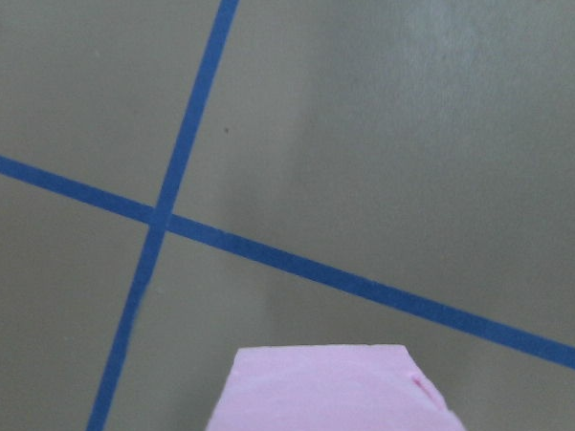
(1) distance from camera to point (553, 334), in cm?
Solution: 20.8 cm.
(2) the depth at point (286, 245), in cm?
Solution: 22.0 cm.
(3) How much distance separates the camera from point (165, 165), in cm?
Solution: 22.5 cm.
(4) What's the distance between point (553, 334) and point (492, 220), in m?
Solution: 0.061 m.
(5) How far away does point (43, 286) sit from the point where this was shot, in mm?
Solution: 228 mm.
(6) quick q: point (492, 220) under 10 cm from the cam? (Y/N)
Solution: N.
